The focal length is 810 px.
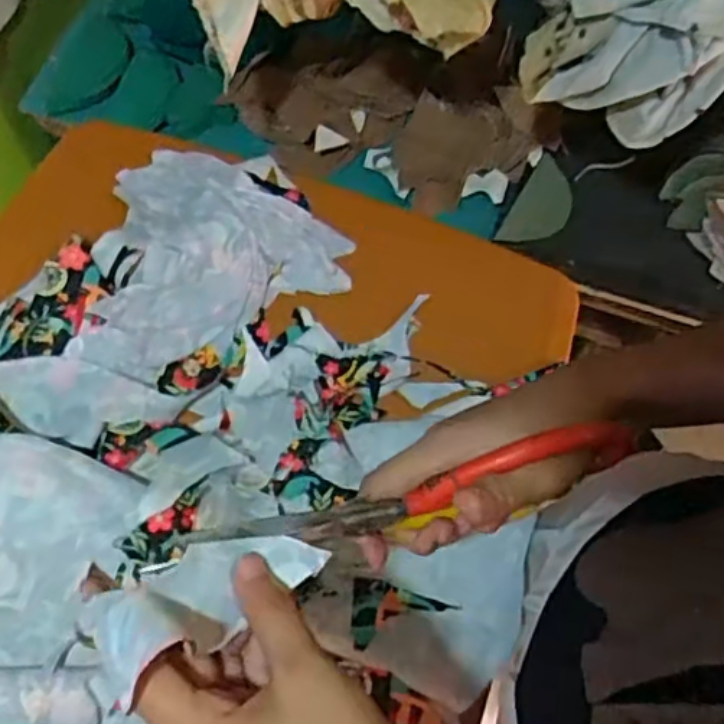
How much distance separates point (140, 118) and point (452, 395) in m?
0.47

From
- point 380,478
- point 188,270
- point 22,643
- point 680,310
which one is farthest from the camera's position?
point 680,310

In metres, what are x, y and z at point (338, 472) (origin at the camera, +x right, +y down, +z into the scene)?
(-0.016, 0.075, 0.569)

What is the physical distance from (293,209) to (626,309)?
0.34 metres

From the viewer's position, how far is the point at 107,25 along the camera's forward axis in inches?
33.51

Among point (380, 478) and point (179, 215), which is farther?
point (179, 215)

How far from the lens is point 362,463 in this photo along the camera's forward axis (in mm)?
571

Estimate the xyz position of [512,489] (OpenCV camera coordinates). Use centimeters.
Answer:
(6.2, 5.2, 33.4)

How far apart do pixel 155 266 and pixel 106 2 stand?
1.310 feet

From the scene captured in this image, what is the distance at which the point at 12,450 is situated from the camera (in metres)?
0.55

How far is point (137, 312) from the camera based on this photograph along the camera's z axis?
619 millimetres

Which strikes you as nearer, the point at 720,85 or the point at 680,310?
the point at 720,85

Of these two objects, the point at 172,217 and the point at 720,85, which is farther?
the point at 172,217

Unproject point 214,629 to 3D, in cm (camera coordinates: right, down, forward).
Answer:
(-5.7, 10.3, 32.7)

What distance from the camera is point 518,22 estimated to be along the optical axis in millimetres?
756

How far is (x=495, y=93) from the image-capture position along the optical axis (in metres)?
0.77

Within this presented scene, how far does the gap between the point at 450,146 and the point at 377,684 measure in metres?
0.49

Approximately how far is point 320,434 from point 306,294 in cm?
12.0

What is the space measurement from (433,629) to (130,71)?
2.086 feet

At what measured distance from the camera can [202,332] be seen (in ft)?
2.04

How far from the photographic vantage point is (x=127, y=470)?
0.56m

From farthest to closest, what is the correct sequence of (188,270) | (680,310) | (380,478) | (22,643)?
1. (680,310)
2. (188,270)
3. (22,643)
4. (380,478)

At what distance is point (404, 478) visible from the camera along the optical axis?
14.46 inches
